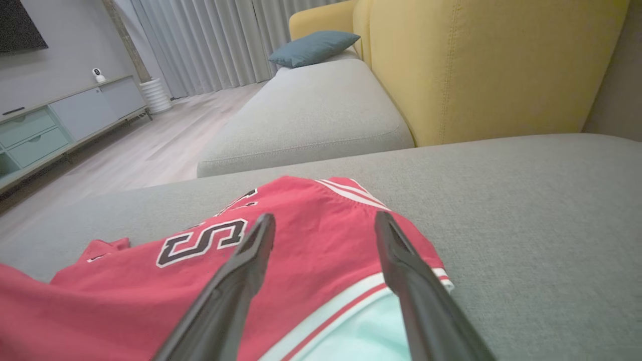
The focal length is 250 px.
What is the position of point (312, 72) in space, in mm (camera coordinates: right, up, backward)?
(-44, 622, -1192)

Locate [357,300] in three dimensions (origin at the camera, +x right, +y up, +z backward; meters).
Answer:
(0.025, -0.070, -0.172)

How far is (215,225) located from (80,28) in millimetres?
3632

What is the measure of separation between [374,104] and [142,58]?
3850 mm

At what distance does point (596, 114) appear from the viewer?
445 millimetres

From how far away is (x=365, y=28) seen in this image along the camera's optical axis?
140.3cm

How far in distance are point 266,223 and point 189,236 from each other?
0.411 feet

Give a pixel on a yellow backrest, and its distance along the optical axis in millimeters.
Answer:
(476,64), 410 millimeters

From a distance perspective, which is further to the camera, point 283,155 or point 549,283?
point 283,155

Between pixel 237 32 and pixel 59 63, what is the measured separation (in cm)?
192.9

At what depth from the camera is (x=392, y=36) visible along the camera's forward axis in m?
0.74

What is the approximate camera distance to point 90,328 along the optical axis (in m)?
0.17

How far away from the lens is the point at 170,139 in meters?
2.03

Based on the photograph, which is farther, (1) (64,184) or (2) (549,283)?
(1) (64,184)

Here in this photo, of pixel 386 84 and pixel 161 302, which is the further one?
pixel 386 84

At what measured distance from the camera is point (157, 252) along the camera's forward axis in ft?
0.62

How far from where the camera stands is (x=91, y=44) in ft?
8.02

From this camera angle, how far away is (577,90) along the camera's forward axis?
1.368ft
